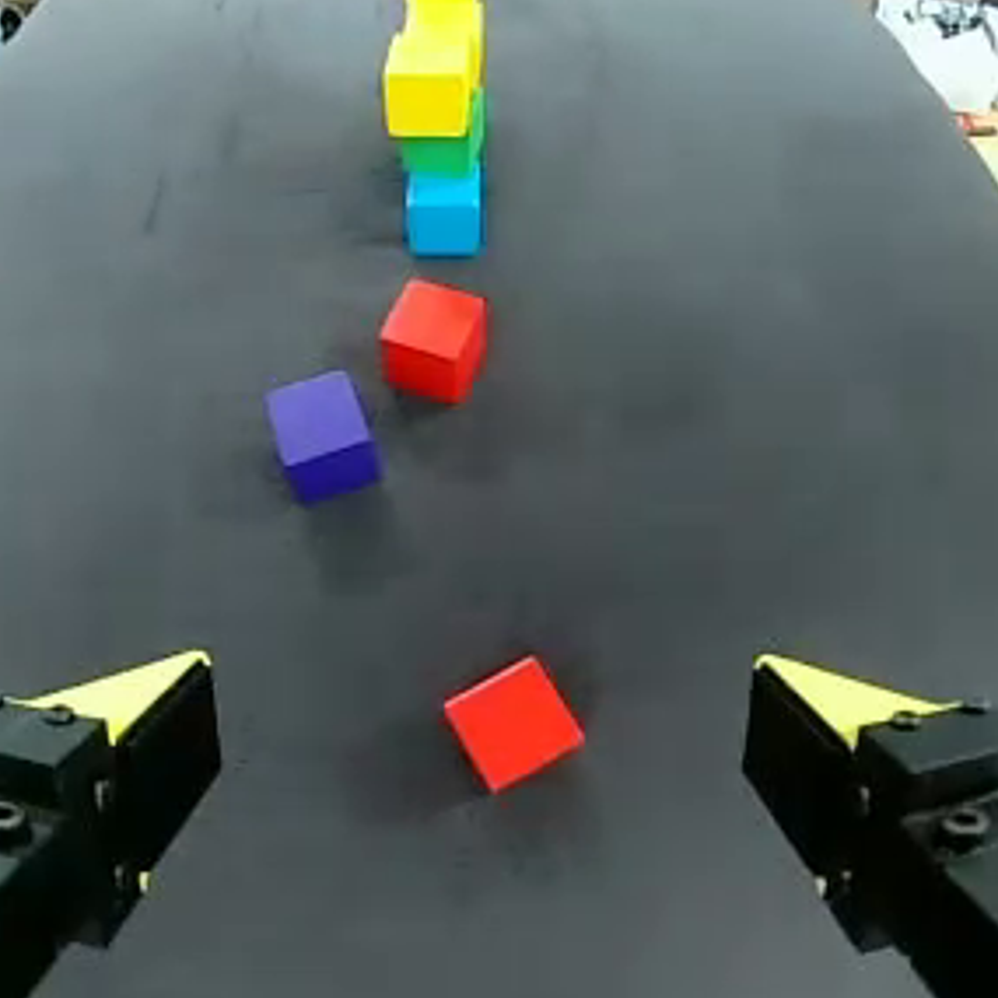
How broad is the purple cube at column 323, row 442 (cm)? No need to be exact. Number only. 3
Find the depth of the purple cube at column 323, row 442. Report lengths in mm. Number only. 240
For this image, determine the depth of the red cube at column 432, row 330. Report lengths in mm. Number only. 264
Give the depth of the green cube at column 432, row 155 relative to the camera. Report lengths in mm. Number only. 292
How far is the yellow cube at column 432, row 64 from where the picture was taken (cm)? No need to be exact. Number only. 25
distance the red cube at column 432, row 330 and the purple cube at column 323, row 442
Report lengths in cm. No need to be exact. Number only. 6
